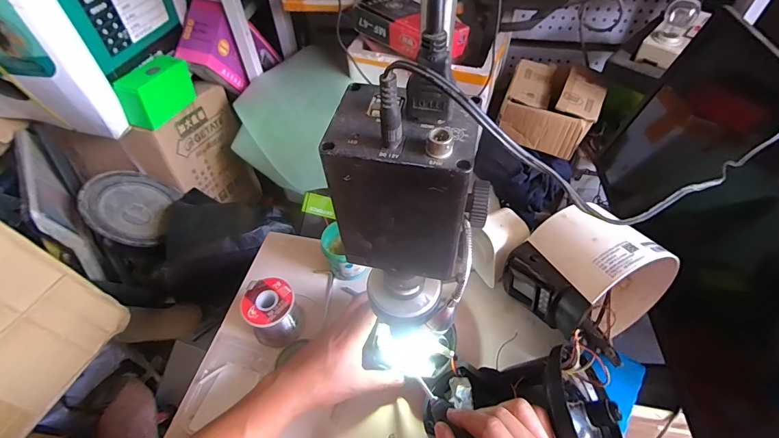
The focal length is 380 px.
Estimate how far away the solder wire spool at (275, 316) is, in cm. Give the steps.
Opposite edges: (272, 277), (272, 347)
True span ~ 9.1 cm
Span in the image = 347 - 277 = 70 px
Distance from the camera = focal length * true span / span in the image = 380 * 9.1 / 70 = 49.4 cm
